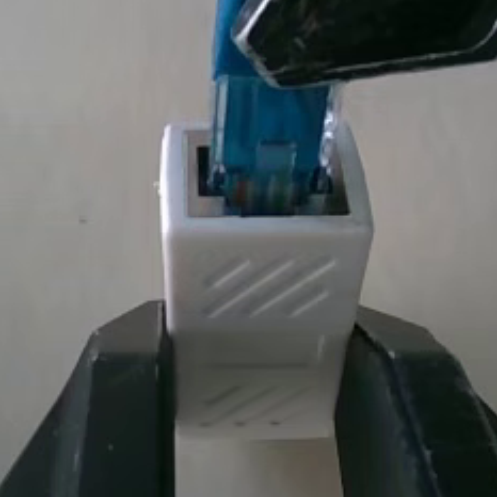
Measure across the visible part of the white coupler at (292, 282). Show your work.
True size: about 2.0 cm
Endpoints: (166, 284), (362, 281)
Size in the image = sqrt((362 - 166)^2 + (284 - 281)^2) = 196 px
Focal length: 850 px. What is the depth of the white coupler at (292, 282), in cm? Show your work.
Distance = focal length * true size / size in the image = 850 * 2.0 / 196 = 8.7 cm
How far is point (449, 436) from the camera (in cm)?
7.1
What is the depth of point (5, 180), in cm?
13.1
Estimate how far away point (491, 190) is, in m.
0.122
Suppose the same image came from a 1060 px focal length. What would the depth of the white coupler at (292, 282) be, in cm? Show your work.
Distance = focal length * true size / size in the image = 1060 * 2.0 / 196 = 10.8 cm
